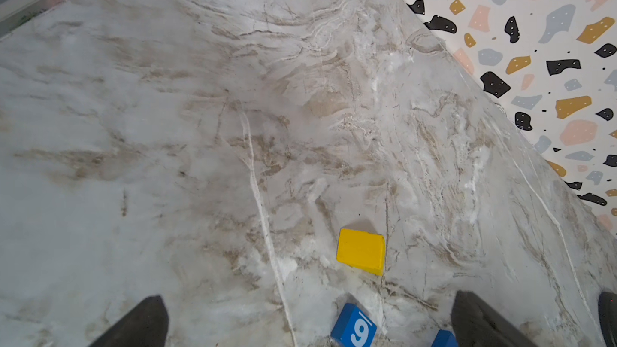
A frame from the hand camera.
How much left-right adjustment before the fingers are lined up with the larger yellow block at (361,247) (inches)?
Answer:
right 2
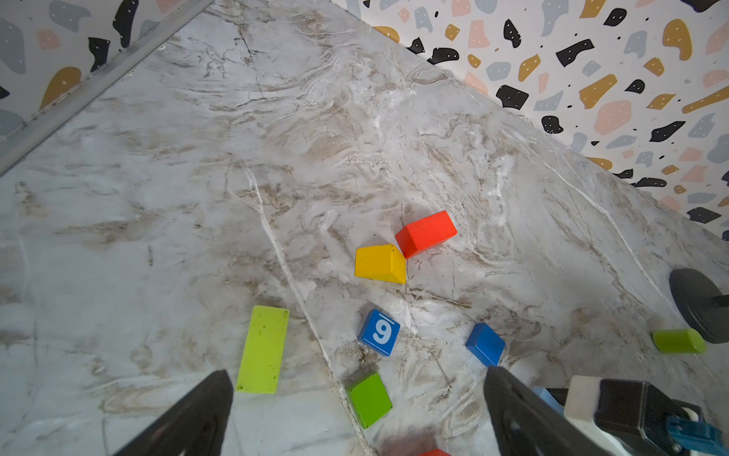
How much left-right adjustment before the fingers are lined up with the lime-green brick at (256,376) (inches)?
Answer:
left 3
